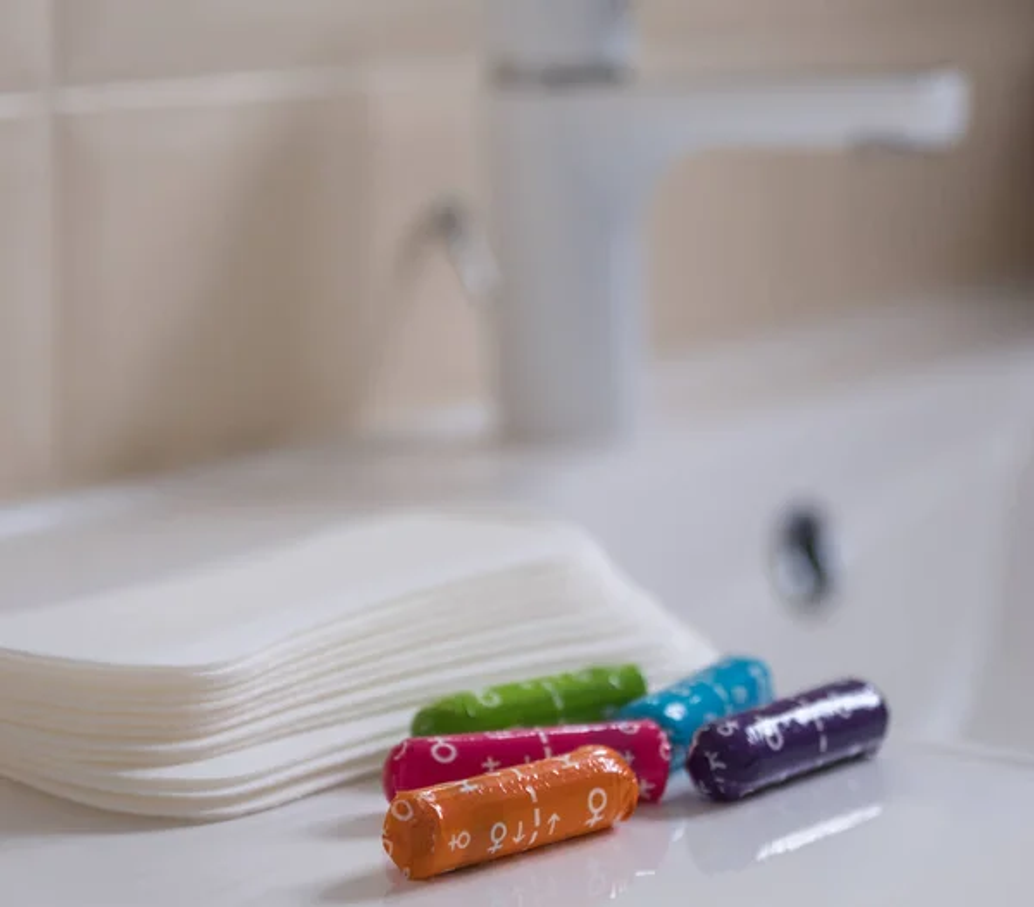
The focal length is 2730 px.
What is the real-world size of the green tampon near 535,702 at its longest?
4.2 cm
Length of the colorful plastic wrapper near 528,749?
4.9 cm
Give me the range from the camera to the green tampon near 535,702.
49.0 cm
